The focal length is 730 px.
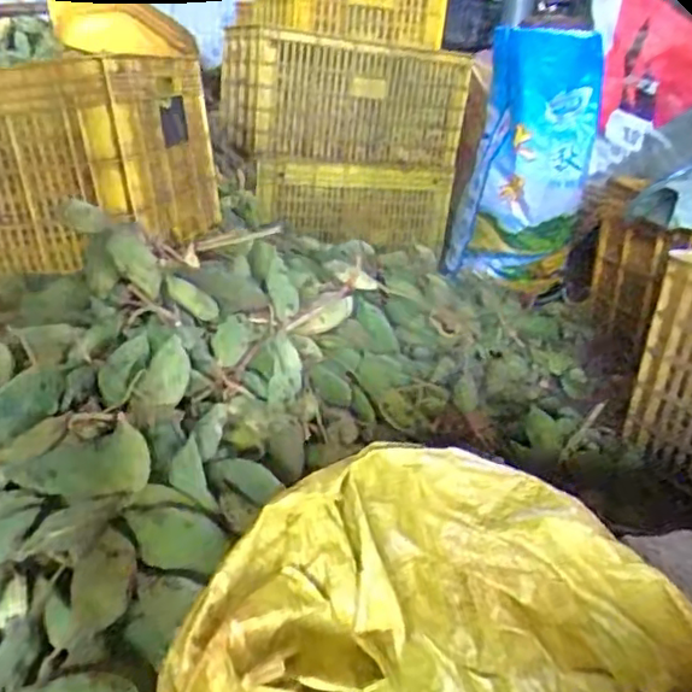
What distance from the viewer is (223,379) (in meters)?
0.75

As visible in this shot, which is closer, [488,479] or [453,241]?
[488,479]

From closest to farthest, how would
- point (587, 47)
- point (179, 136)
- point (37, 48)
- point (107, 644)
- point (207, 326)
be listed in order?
point (107, 644) < point (207, 326) < point (179, 136) < point (587, 47) < point (37, 48)

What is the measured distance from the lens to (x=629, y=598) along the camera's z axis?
396 mm

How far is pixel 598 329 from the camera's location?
1450 mm

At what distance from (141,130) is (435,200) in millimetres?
1006

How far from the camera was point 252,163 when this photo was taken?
1.77 meters

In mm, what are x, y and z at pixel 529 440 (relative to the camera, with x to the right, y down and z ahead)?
(254, 131, 1006)

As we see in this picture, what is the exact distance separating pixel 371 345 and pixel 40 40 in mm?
1607

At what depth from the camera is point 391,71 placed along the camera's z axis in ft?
5.85

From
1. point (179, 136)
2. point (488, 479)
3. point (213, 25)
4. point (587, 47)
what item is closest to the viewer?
point (488, 479)

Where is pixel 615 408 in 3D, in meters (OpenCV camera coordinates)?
(0.389, 0.090, 1.051)

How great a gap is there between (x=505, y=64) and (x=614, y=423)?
3.360 ft

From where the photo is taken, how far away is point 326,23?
5.597 feet

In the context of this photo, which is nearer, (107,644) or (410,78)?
(107,644)

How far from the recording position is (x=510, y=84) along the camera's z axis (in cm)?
165.7

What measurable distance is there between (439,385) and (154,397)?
41.4 centimetres

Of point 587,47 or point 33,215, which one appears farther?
point 587,47

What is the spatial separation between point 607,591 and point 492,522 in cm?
7.5

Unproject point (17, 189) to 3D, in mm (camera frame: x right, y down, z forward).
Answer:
(-476, -226, 1053)

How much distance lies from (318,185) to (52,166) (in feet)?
2.95

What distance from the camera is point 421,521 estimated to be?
428 millimetres

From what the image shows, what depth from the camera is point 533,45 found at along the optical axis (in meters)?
1.61
